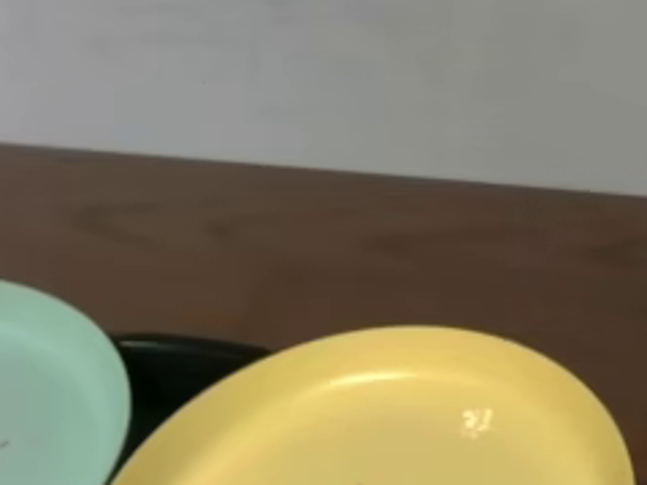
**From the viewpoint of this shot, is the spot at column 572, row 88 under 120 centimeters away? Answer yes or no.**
Yes.

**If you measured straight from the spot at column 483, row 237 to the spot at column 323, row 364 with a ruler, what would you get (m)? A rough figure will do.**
Around 0.22 meters.

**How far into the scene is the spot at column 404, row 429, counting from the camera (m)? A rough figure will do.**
Around 0.33 meters.

